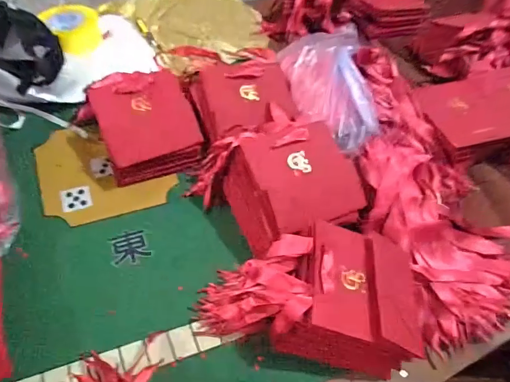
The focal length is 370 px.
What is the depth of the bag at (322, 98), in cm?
61.8
